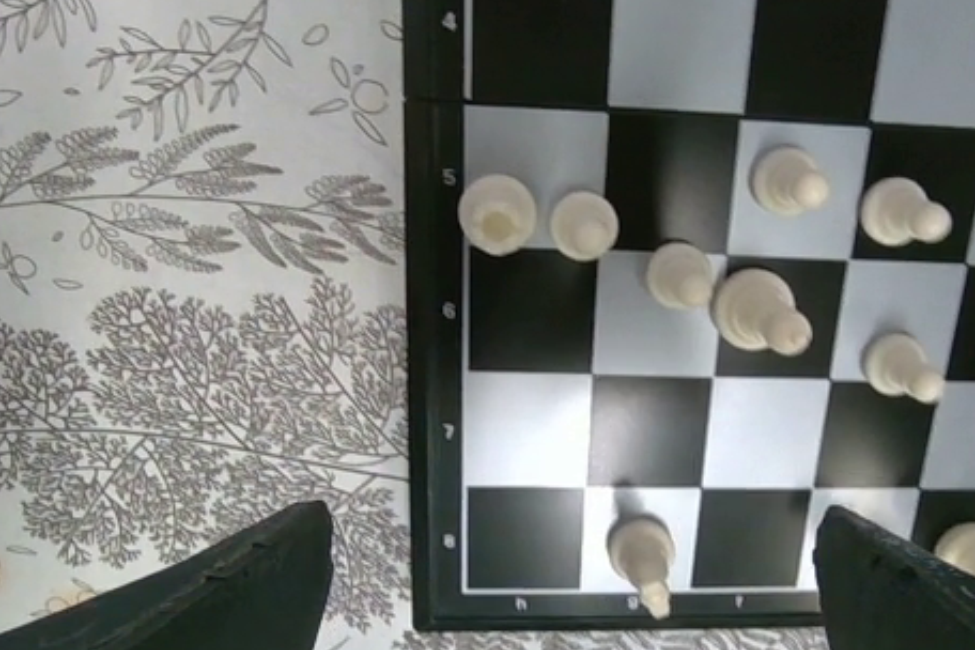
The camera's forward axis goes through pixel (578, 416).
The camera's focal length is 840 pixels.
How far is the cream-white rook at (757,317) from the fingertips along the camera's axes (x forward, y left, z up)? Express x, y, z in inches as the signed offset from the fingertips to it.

(1.7, -1.7, 1.7)

